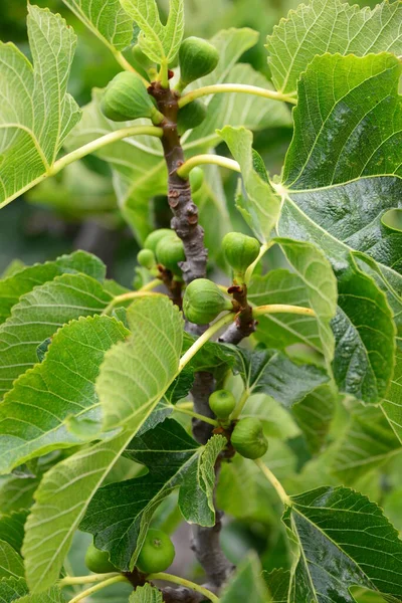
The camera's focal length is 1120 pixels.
**Is the width of the green fig at [128, 99] above 0.071 meters?
[A] No
[B] Yes**
A

**How far away does the green leaf at [103, 456] sit from the point where this was shot?
[A] 2.056 meters
[B] 3.853 meters
[C] 1.097 meters
[D] 0.585 meters**
D

**How much does the green leaf at [103, 456] measure along its longest side?
[A] 0.094 meters
[B] 0.161 meters
[C] 0.032 meters
[D] 0.055 meters**
B

